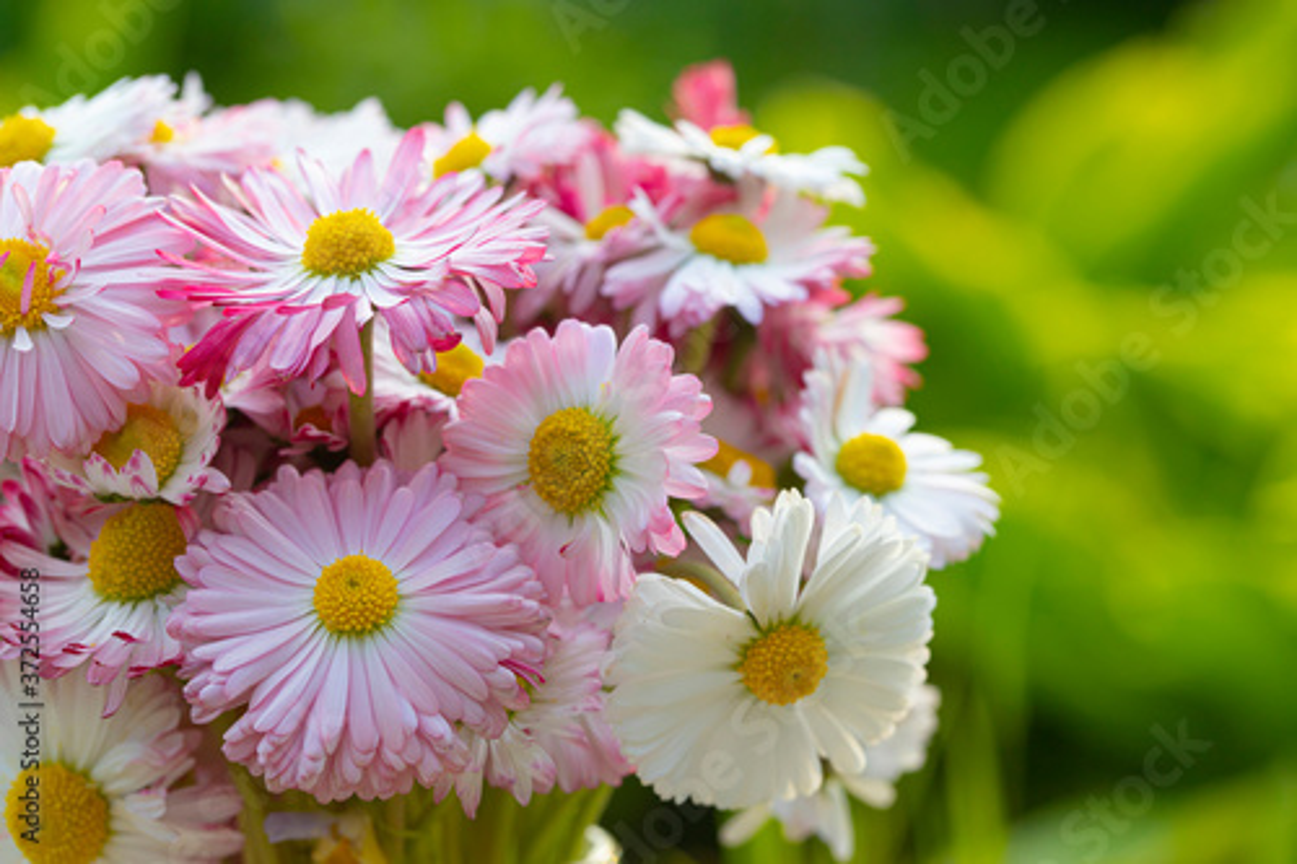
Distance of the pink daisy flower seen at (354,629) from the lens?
19.4 cm
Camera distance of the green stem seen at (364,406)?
20.5 cm
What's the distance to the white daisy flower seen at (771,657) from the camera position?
20.7 cm
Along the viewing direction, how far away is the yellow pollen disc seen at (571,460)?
20.2 cm
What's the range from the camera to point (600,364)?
20.3 cm
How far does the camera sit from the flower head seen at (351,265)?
20.1 cm
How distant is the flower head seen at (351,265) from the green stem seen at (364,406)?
1.4 cm
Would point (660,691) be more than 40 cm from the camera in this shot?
No
